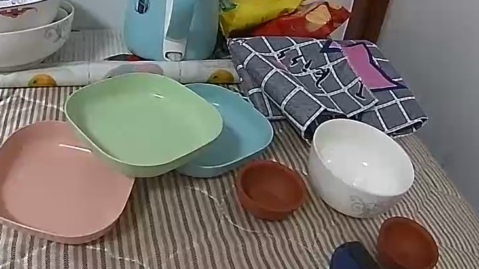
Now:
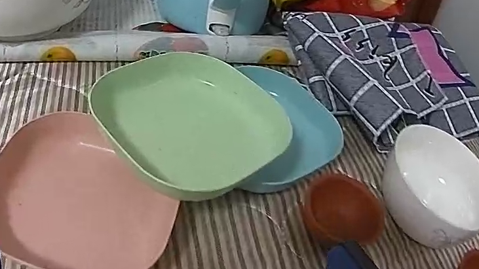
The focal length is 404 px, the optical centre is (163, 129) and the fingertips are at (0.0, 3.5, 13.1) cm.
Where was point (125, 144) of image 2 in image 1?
[92, 140]
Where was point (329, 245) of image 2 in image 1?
[258, 214]
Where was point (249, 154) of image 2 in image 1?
[188, 142]
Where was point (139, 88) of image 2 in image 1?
[103, 100]
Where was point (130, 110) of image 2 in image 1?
[96, 115]
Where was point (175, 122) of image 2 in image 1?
[132, 124]
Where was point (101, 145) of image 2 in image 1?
[76, 145]
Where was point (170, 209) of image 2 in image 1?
[127, 185]
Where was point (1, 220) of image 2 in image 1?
out of view
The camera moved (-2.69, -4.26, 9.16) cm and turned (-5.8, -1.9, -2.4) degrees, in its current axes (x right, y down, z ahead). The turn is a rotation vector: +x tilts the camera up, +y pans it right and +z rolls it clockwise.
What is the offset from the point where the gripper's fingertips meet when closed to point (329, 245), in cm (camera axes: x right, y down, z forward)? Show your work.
Match in image 1: (258, 214)
Lens distortion: too large to triangulate
Depth by eye ≈ 28.1 cm
Right of the camera ≈ 12.7 cm
Down from the camera ≈ 8.9 cm
From the fingertips = (right, down, depth) − fingertips = (12.7, 8.9, 28.1) − (0.0, 3.5, 13.1) = (12.7, 5.4, 15.0) cm
Is that point where the fingertips would close? no
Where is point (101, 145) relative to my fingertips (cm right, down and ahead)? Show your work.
Match in image 1: (76, 145)
Lens distortion: small
Corrected for the turn = (76, 145) rotated by (5.8, 1.9, 2.4) degrees = (90, 101)
Disparity in y = 101 − 145 = -44 px
Pixels from centre = 101 − 129 = -28 px
Depth = (focal length × move down − pixels from centre × move ahead) ÷ disparity = (404 × (-4.26) − (-28) × 9.16) ÷ (-44) = (-1721.04 − (-256.48)) ÷ (-44) = -1464.56 ÷ (-44) = 33.3 cm
Right of the camera = (x − centre x) × depth ÷ focal length = (101 − 163) × 33.3 ÷ 404 = -5.1 cm
Down from the camera = (y − centre y) × depth ÷ focal length = (145 − 129) × 33.3 ÷ 404 = 1.3 cm
From the fingertips = (right, down, depth) − fingertips = (-5.1, 1.3, 33.3) − (0.0, 3.5, 13.1) = (-5.1, -2.2, 20.2) cm
Is that point where the fingertips would close? no
